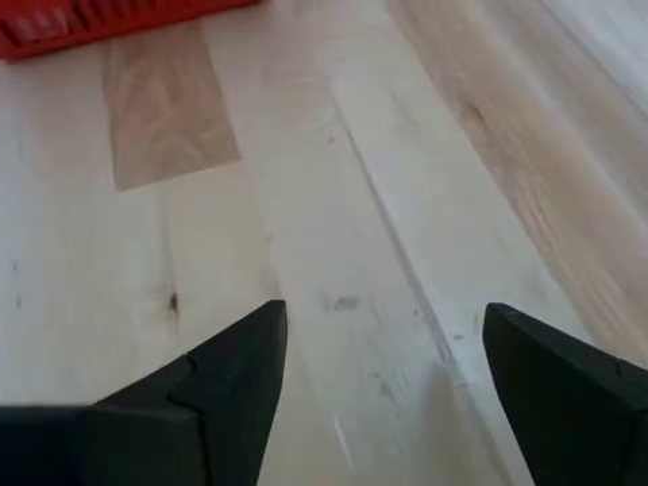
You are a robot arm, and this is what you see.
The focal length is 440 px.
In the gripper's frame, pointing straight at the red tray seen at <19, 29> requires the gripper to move up.
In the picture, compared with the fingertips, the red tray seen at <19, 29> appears higher.
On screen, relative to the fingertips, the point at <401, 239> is higher.
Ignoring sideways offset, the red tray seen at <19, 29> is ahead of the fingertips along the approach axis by 9.7 centimetres.
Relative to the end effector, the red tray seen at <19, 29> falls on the left.
